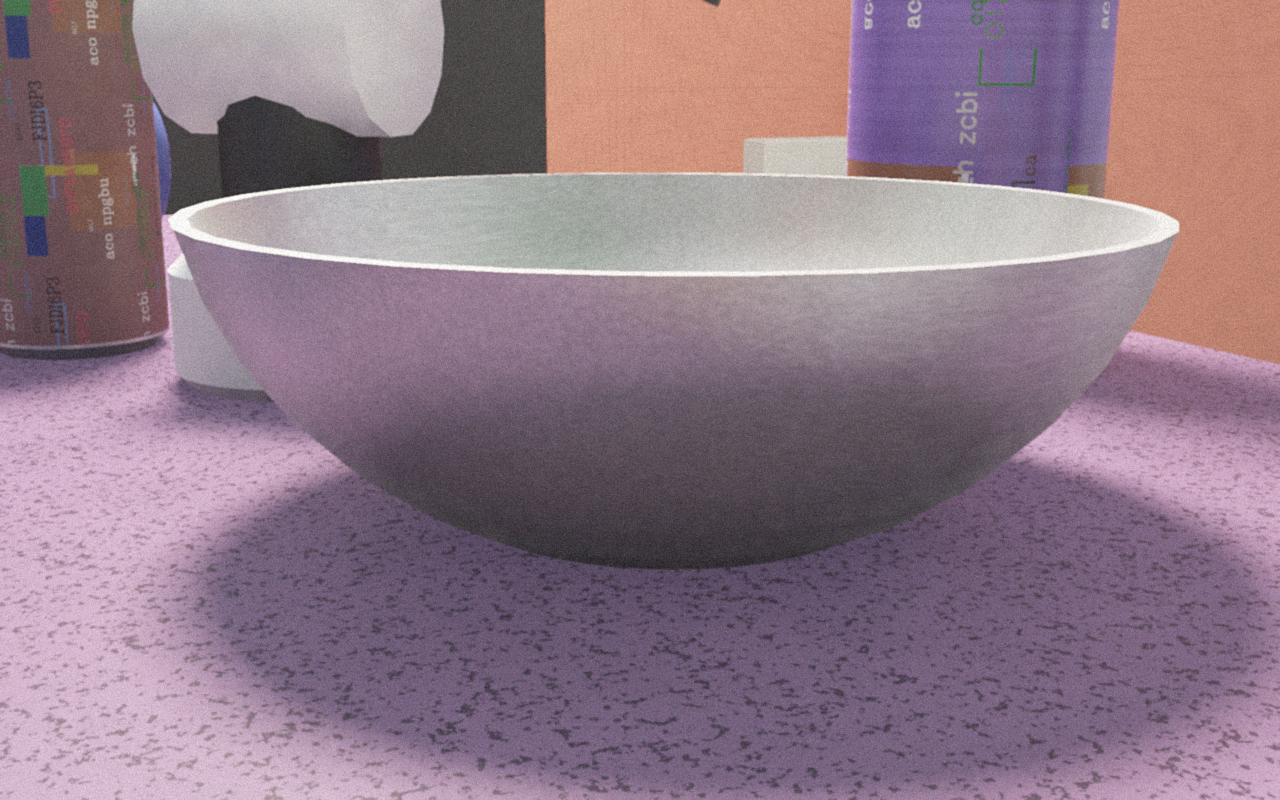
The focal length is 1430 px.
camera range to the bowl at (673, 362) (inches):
7
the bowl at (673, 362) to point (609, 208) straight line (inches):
7
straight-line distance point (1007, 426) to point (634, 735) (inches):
3
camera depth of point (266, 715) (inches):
7
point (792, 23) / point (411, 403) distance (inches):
120
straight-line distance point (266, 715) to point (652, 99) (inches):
117
